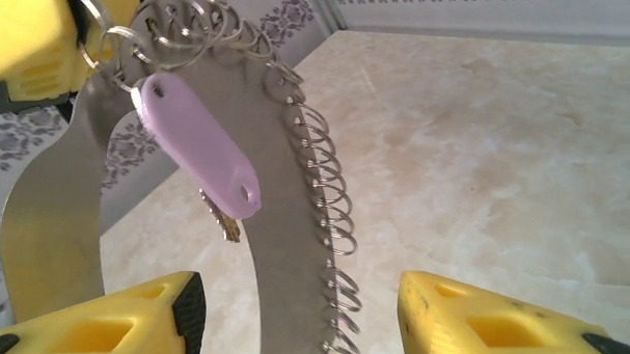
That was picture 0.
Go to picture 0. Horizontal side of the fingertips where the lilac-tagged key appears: left
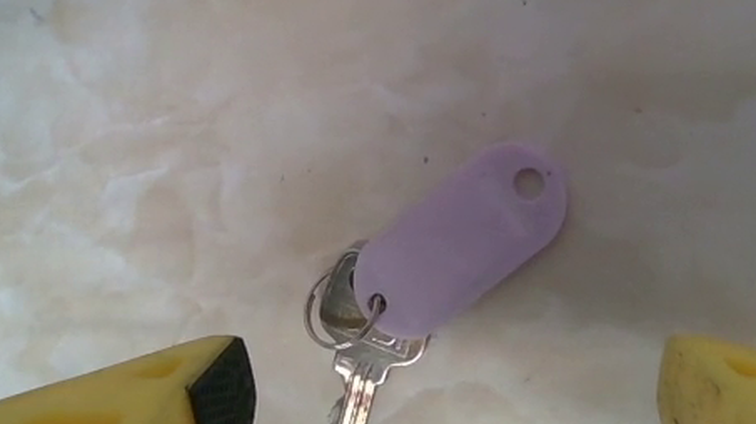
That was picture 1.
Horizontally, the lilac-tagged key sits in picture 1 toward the right.
